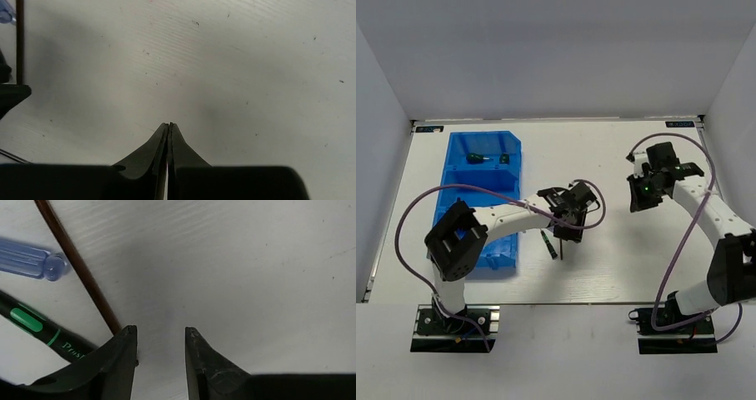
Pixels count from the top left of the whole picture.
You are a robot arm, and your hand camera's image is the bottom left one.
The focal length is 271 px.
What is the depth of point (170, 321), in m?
0.198
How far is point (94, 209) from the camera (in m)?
0.152
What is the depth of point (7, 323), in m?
0.178
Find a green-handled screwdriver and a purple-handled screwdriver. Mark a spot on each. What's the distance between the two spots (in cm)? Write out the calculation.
Green-handled screwdriver: at (31, 324), depth: about 16.8 cm
Purple-handled screwdriver: at (6, 255), depth: about 14.5 cm
Gap across the image: about 3.9 cm
Depth gap = 16.8 - 14.5 = 2.3 cm
Total distance = sqrt(gap across the image^2 + depth gap^2) = sqrt(3.9^2 + 2.3^2) = 4.5 cm
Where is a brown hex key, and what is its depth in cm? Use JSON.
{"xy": [65, 238], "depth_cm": 15.6}
